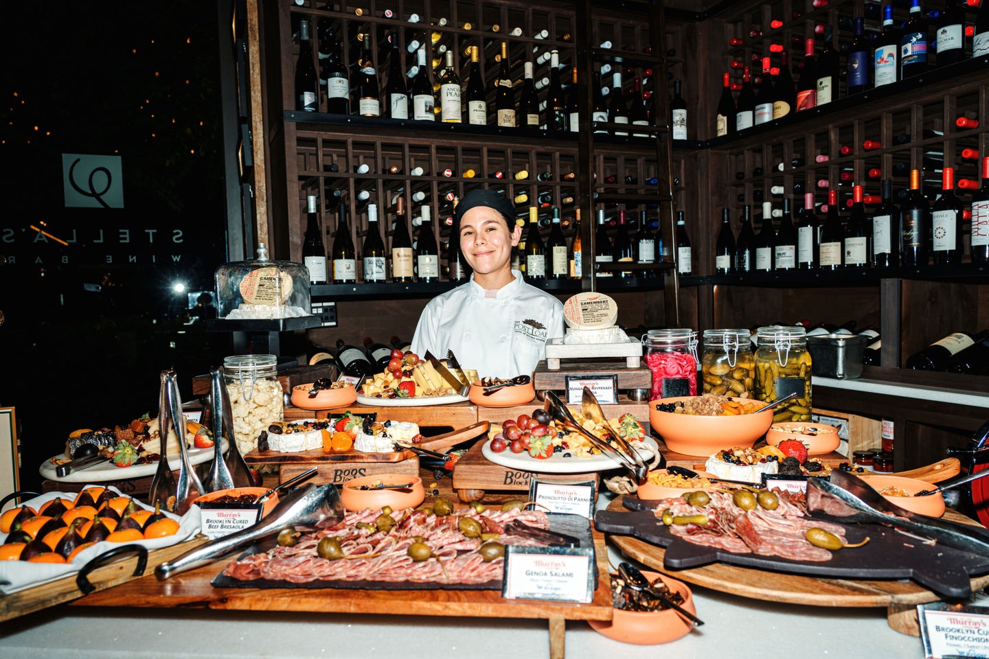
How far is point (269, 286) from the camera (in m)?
2.049
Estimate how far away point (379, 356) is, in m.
3.586
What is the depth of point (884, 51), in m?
2.746
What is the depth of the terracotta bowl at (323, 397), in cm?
186.0
